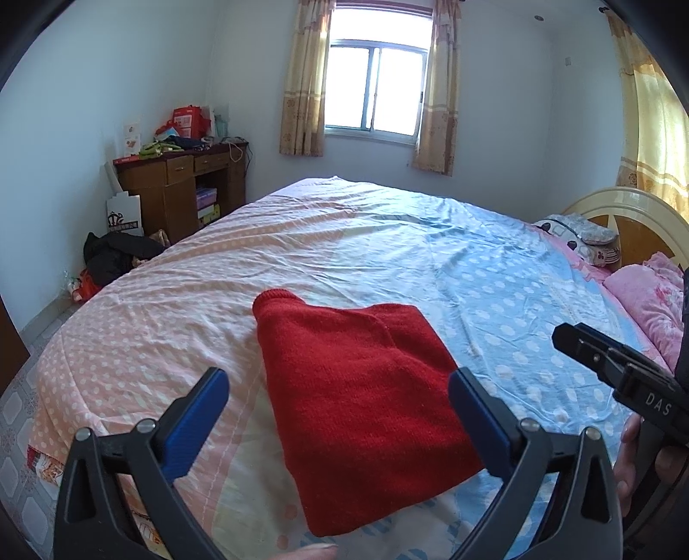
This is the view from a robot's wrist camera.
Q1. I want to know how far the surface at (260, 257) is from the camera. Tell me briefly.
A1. That's 48.7 centimetres.

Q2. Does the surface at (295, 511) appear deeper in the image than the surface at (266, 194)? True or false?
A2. false

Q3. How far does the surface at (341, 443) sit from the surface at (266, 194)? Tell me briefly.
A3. It comes to 252.3 centimetres.

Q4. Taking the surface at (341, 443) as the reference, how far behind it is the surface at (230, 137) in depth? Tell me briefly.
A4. 183.2 centimetres more distance.

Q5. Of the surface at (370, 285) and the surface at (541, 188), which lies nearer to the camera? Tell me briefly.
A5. Going with the surface at (370, 285).

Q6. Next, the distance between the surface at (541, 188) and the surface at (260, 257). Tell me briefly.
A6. 258.3 centimetres

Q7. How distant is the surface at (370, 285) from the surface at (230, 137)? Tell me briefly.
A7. Roughly 235.3 centimetres.

